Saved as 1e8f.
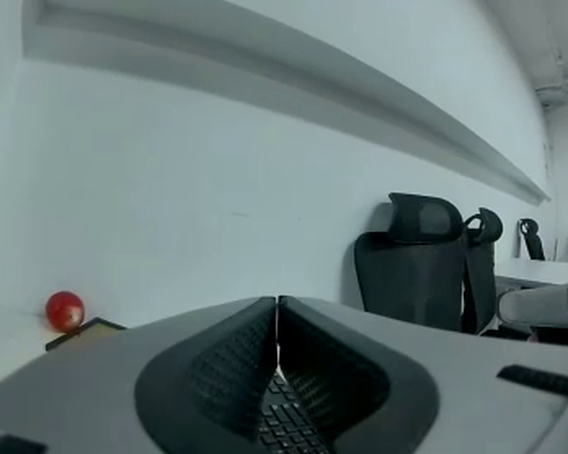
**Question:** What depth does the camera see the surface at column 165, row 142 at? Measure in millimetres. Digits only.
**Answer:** 520

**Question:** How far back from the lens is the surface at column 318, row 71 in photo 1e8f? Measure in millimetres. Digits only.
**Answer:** 647

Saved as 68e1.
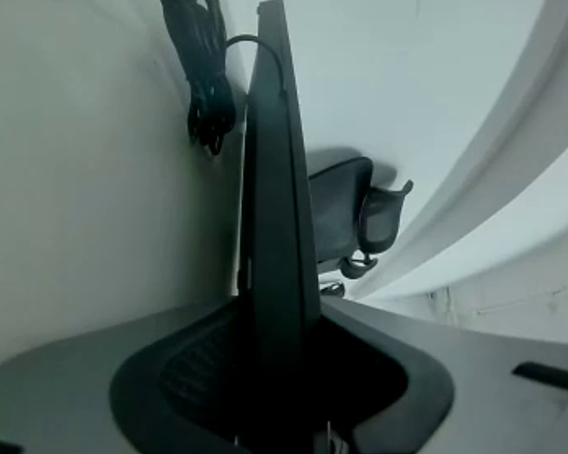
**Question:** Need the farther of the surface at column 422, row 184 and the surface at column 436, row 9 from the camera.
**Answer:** surface at column 422, row 184

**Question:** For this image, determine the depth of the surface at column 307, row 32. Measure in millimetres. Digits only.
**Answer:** 337

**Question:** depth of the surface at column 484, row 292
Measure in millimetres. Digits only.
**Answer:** 2752

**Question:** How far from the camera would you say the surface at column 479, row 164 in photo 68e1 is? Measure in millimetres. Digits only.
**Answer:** 733

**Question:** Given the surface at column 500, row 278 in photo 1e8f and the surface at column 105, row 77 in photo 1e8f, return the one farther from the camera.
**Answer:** surface at column 500, row 278 in photo 1e8f

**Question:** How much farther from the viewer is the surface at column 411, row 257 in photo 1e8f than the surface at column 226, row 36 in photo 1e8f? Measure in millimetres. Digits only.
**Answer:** 329

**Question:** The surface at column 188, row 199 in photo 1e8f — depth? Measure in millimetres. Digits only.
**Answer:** 564

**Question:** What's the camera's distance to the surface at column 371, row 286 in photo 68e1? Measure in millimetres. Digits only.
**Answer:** 2996

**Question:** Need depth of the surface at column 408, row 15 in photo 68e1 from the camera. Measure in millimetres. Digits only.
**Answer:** 299

